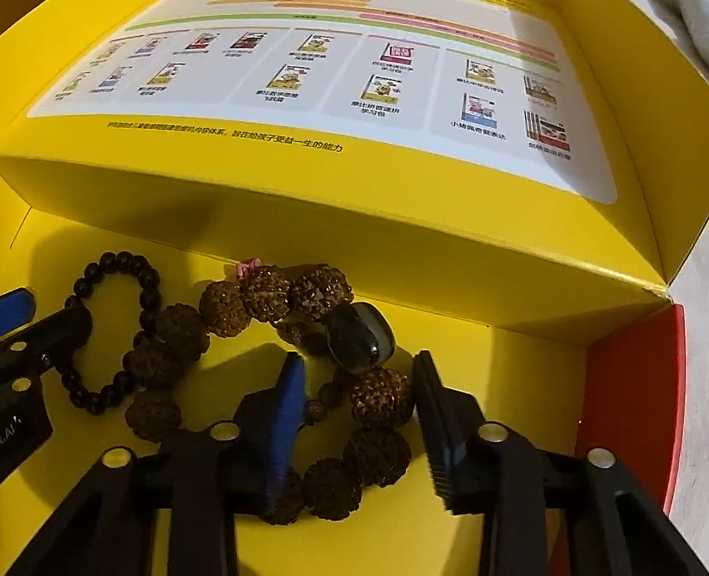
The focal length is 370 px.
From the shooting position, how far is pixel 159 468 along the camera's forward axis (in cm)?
6.7

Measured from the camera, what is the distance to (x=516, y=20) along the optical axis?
6.63 inches

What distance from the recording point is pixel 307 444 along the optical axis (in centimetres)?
12.2

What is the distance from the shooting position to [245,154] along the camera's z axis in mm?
106

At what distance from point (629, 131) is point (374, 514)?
0.178 metres

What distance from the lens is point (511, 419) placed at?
123mm

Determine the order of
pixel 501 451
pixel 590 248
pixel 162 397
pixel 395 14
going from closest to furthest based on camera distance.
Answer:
pixel 501 451
pixel 590 248
pixel 162 397
pixel 395 14

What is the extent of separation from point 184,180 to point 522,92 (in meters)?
0.132

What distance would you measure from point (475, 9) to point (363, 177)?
0.556 feet

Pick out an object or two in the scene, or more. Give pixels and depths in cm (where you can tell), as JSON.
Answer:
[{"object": "red side wall", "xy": [628, 395], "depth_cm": 9.6}, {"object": "dark glossy stone", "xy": [360, 344], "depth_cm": 10.9}, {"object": "open lid", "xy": [341, 63], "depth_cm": 13.0}, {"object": "brown bracelet", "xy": [269, 358]}]

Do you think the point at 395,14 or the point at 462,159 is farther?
the point at 395,14

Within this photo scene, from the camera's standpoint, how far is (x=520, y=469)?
0.211 ft

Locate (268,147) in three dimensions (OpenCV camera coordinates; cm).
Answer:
(-2.7, -4.3, 10.7)

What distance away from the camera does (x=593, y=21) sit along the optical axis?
5.53 inches

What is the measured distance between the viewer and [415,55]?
134 mm

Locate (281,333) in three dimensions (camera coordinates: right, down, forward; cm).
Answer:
(-2.7, 1.7, 13.6)

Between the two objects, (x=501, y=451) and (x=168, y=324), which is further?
(x=168, y=324)

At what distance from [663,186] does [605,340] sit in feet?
0.203
